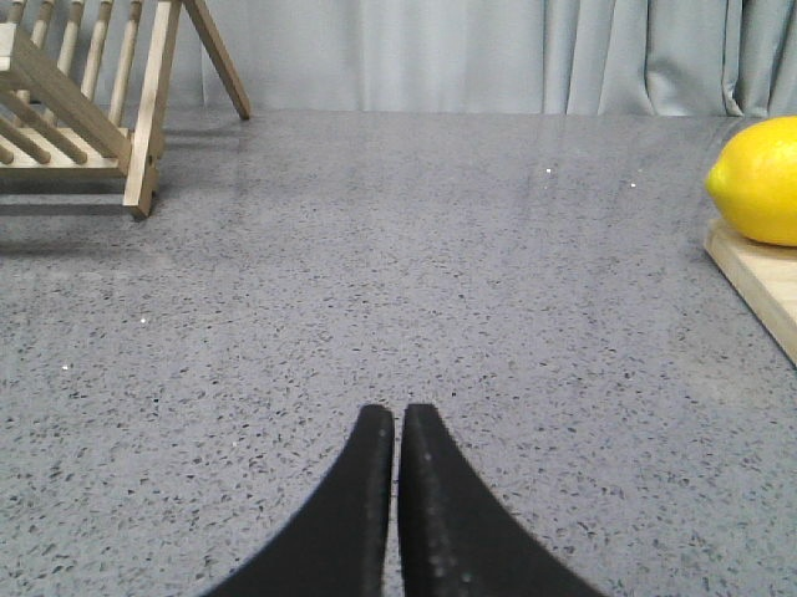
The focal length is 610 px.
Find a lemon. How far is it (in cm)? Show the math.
Position in the image: (751, 183)
Endpoints: (750, 127), (750, 238)
Span in pixels = 238 - 127 = 111 px
True span ~ 5.5 cm
Depth = focal length * true span / span in pixels = 610 * 5.5 / 111 = 30.2 cm
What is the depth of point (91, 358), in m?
0.266
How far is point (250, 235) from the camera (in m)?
0.381
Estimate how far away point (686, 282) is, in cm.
32.4
